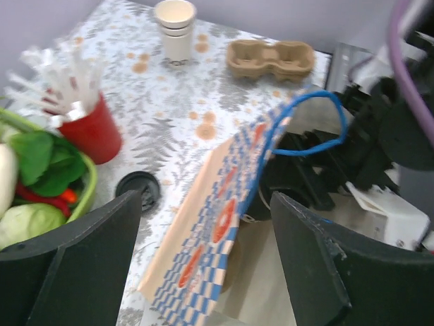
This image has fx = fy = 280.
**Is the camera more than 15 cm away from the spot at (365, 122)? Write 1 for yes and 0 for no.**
1

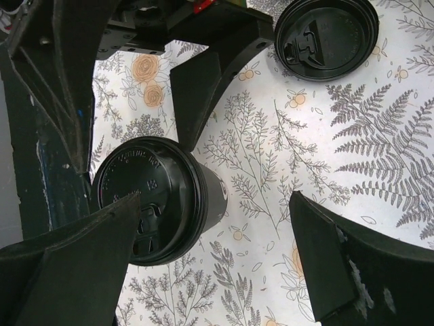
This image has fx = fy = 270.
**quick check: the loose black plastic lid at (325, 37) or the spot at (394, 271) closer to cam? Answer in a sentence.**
Of the two, the loose black plastic lid at (325, 37) and the spot at (394, 271), the one nearest the camera is the spot at (394, 271).

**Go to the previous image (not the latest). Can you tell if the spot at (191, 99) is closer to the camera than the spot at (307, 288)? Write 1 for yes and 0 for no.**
0

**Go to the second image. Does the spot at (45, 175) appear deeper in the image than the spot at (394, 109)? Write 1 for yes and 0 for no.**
1

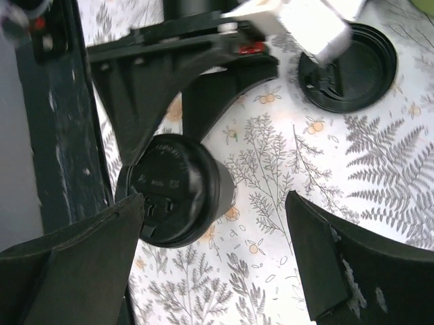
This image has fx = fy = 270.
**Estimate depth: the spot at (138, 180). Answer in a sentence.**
The camera's distance to the spot at (138, 180) comes out to 20.6 cm.

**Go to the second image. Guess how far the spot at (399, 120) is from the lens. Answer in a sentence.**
The spot at (399, 120) lies at roughly 23.4 cm from the camera.

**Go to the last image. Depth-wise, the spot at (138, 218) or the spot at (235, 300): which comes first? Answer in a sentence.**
Measured from the camera, the closer of the spot at (138, 218) and the spot at (235, 300) is the spot at (138, 218).

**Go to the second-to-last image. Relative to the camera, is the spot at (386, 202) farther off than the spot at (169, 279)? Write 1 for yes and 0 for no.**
0

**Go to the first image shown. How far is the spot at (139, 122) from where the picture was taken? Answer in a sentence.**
In camera coordinates, the spot at (139, 122) has a depth of 64.5 cm.

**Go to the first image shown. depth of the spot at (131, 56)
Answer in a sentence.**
The scene depth at the spot at (131, 56) is 74.2 cm.

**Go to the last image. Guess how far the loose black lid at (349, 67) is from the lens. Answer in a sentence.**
The range from the camera to the loose black lid at (349, 67) is 27.2 cm.

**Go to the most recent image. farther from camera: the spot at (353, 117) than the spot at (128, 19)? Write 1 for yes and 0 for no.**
0

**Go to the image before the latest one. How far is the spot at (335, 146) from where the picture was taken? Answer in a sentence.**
Looking through the camera, the spot at (335, 146) is about 24.9 cm away.

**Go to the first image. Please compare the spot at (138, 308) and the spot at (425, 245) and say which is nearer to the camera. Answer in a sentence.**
Of the two, the spot at (138, 308) and the spot at (425, 245), the one nearest the camera is the spot at (425, 245).

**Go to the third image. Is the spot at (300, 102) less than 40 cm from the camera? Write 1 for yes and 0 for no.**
1

